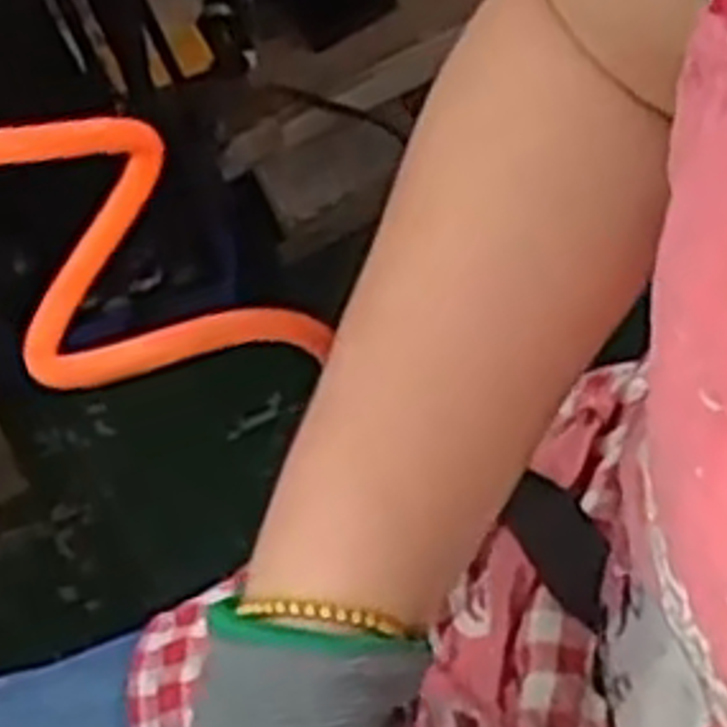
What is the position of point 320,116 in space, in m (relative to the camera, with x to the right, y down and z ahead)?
(-0.035, -0.199, 1.198)

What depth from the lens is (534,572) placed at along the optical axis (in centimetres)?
51.3

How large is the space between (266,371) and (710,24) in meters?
1.169

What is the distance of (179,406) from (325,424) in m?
1.044

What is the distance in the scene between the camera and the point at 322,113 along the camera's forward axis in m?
1.191

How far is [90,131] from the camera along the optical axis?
36.8cm

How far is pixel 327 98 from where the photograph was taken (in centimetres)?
117.6

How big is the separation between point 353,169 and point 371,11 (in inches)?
10.81

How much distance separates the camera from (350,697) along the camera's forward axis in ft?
1.105

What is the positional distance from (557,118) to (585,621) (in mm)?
178

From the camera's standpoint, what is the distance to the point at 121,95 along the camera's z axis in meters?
1.111

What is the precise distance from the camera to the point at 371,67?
1193mm

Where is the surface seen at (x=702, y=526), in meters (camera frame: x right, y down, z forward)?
(0.063, 0.031, 0.277)

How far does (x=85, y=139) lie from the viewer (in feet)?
1.208

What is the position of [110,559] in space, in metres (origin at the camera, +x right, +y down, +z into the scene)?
(-0.227, 0.177, 1.414)

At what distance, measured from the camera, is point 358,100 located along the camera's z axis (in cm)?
119.9
